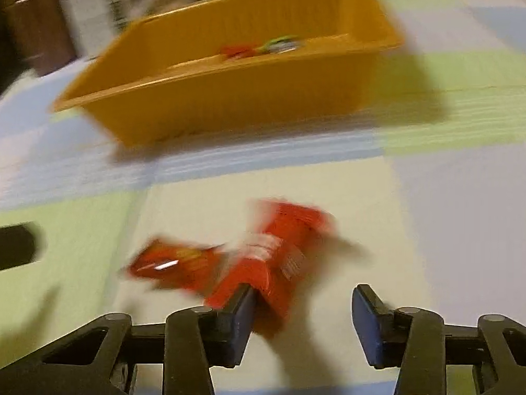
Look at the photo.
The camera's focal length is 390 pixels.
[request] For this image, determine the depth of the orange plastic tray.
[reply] About 248mm.
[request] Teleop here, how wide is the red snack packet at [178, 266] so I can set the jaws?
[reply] About 25mm.
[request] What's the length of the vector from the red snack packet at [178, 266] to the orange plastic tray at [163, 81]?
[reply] About 130mm.
